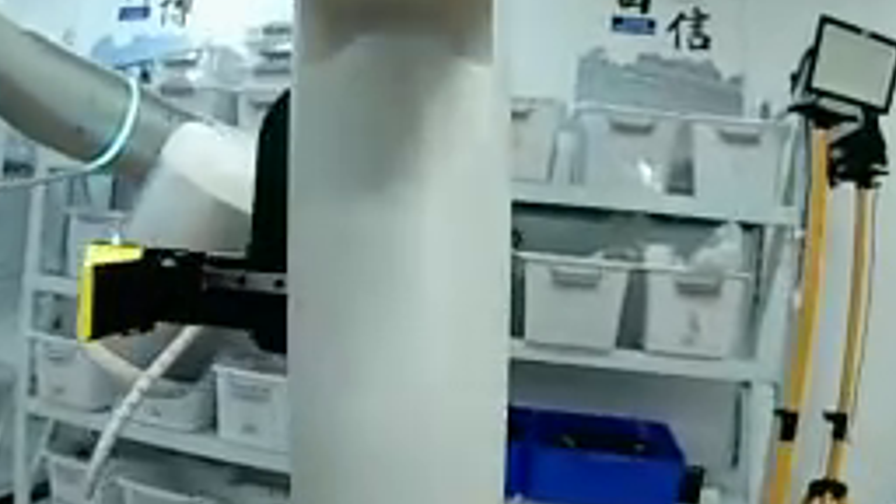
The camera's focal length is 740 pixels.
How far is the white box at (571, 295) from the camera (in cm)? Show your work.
Physical span ≈ 22.5 cm
Endpoints: (567, 343), (576, 256)
Span in the image = √((576 − 567)² + (343 − 256)²) = 87 px
Distance = focal length × physical span ÷ span in the image = 740 × 22.5 ÷ 87 = 191.4 cm
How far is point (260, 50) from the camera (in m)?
2.150
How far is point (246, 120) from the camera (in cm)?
216.2
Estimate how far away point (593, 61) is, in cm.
245.3
